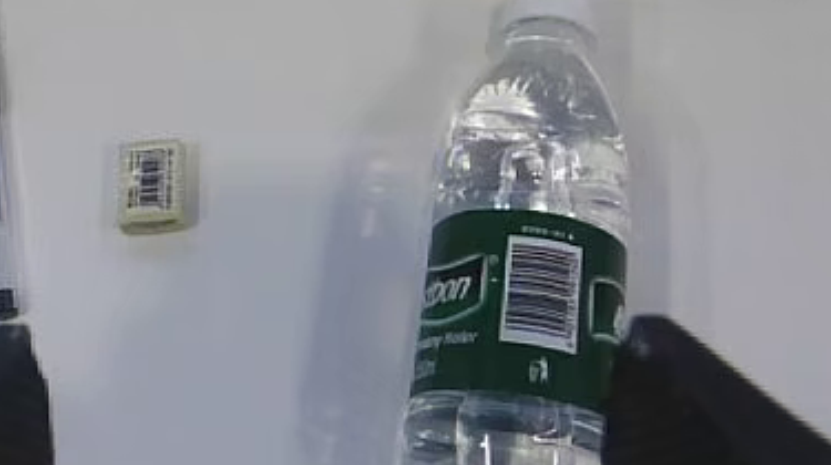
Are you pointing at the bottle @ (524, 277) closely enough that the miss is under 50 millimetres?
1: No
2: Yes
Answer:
1
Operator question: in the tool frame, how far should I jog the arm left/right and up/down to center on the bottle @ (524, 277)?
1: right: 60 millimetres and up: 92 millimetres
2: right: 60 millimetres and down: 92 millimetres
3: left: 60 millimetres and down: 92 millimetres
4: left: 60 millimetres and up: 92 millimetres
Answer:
2
